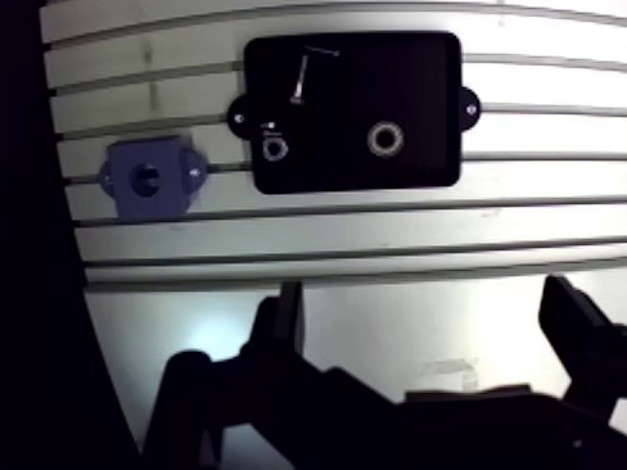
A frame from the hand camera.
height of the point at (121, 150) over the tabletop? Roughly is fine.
2 centimeters

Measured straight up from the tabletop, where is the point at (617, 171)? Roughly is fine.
0 centimeters

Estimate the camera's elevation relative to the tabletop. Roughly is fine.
47 centimeters

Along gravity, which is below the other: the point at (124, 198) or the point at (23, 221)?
The point at (124, 198)

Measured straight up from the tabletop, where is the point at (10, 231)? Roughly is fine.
10 centimeters

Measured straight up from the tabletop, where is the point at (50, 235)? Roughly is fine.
4 centimeters

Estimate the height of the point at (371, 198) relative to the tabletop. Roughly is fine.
0 centimeters

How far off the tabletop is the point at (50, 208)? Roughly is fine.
3 centimeters

